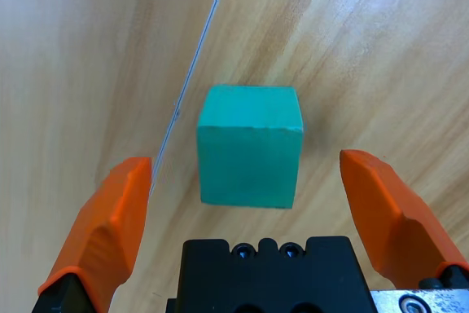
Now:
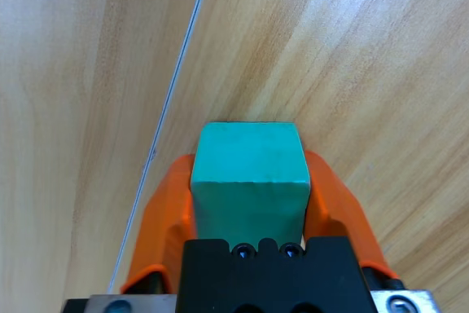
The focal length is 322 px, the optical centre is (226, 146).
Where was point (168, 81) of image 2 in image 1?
[196, 44]
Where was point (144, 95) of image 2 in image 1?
[172, 57]
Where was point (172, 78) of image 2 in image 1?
[199, 41]
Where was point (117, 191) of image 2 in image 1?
[140, 152]
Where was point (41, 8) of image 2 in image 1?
out of view
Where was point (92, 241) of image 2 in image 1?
hidden
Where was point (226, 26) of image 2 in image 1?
out of view
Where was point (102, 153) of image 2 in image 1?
[129, 114]
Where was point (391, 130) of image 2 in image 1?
[398, 96]
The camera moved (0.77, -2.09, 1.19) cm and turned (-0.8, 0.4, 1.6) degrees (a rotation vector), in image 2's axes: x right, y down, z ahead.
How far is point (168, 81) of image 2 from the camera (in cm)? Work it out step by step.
Same point in image 1: (196, 44)
Lens distortion: small
Corrected for the turn = (196, 44) rotated by (0.8, -0.4, -1.6) degrees = (191, 40)
Shift in y = 40 − 81 = -41 px
Pixels from centre = 40 − 146 = -106 px
Depth = (focal length × move down − pixels from centre × move ahead) / shift = (322 × (-2.09) − (-106) × 1.19) / (-41) = (-672.98 − (-126.14)) / (-41) = -546.84 / (-41) = 13.3 cm
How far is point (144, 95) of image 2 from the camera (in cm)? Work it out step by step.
Same point in image 1: (172, 57)
Lens distortion: small
Corrected for the turn = (172, 57) rotated by (0.8, -0.4, -1.6) degrees = (167, 54)
Shift in y = 54 − 95 = -41 px
Pixels from centre = 54 − 146 = -92 px
Depth = (focal length × move down − pixels from centre × move ahead) / shift = (322 × (-2.09) − (-92) × 1.19) / (-41) = (-672.98 − (-109.48)) / (-41) = -563.5 / (-41) = 13.7 cm
